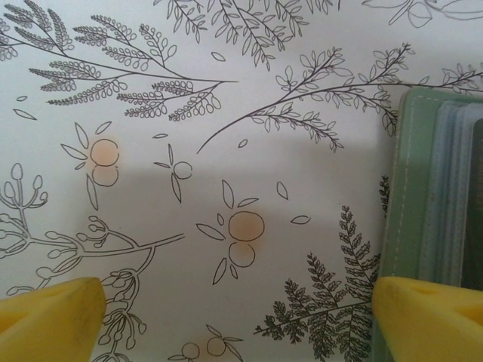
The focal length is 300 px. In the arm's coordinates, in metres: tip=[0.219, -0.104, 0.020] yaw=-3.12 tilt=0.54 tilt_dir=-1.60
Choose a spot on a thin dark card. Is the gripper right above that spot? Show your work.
Thin dark card: pixel (472, 278)
Spot straight below the gripper: (248, 280)
Error right in the image: about 0.071 m
Error up in the image: about 0.001 m
Image right, in the arm's axes = (cos(yaw), sin(yaw)) = (cos(-3.12), sin(-3.12)) = (-1.000, -0.022)
Image up, in the arm's axes = (-sin(yaw), cos(yaw)) = (0.022, -1.000)
Move = error right * image right + error up * image up = 0.071 * (-1.000, -0.022) + 0.001 * (0.022, -1.000) = (-0.071, -0.003) m
New position = tip + move = (0.219, -0.104) + (-0.071, -0.003) = (0.148, -0.107) m
Length of the move = sqrt((-0.071)^2 + (-0.003)^2) = 0.071 m
Lined up (within 0.02 m)? 0.071 >= 0.02, so no
